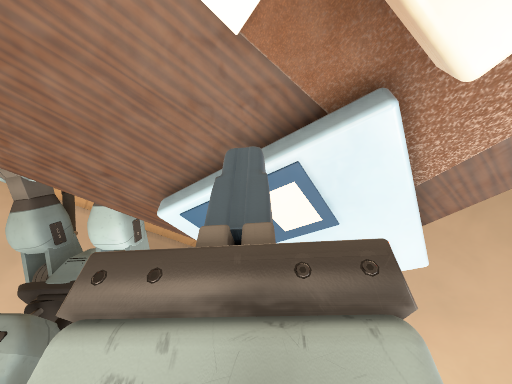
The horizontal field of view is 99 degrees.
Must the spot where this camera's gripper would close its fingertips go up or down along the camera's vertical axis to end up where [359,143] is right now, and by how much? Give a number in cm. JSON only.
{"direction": "up", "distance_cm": 5.1}

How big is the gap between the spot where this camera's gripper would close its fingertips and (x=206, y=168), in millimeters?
273

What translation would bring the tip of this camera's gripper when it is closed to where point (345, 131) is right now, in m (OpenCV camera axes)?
(0.114, -0.063, 0.139)

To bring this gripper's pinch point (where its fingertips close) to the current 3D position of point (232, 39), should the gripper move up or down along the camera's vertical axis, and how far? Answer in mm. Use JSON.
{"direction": "up", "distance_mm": 161}

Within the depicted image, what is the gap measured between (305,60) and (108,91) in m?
0.258

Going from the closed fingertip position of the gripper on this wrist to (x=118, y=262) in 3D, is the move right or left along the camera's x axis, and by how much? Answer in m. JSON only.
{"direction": "left", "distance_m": 0.039}

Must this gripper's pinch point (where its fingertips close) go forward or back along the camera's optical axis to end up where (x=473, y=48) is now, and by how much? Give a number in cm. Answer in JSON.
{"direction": "forward", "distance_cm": 2.2}

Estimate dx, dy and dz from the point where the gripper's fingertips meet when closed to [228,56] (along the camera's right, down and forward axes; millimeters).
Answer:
(-28, -149, 130)

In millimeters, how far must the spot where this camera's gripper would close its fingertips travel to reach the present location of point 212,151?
247

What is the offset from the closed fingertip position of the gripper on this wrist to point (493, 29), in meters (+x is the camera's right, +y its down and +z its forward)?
(0.160, -0.096, 0.014)

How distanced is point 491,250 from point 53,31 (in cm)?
179.9

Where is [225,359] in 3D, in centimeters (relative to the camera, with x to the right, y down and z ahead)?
(-0.7, 3.7, 4.9)

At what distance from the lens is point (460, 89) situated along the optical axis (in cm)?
27.5

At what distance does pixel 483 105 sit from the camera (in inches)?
11.38

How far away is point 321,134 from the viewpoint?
280 millimetres

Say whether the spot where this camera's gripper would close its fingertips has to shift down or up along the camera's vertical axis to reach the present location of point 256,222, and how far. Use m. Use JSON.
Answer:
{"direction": "down", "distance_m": 0.022}

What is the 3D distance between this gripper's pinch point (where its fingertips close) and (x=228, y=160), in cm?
2.4

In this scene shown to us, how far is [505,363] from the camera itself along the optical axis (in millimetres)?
973

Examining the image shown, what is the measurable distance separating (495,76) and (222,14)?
0.326 m

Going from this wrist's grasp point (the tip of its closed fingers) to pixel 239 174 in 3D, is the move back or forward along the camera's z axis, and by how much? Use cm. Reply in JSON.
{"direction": "back", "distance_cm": 2.9}
